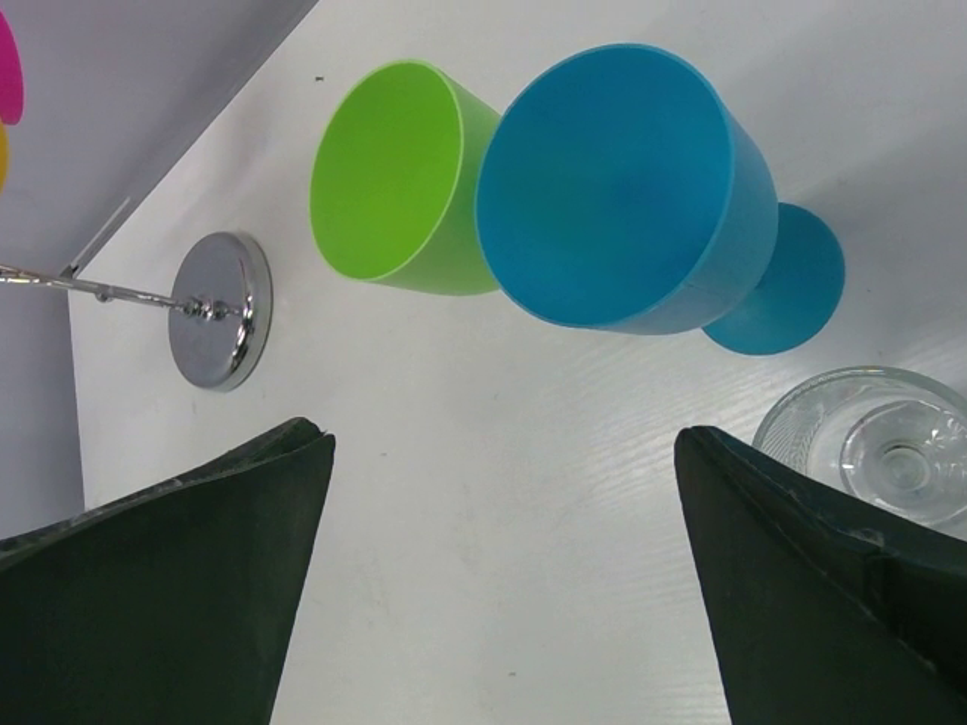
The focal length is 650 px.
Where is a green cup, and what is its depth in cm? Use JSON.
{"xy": [411, 127], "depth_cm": 26.6}
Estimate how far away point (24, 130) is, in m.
0.654
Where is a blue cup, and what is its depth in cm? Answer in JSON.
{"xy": [638, 233], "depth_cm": 25.9}
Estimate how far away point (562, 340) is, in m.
0.382
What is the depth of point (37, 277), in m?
0.492
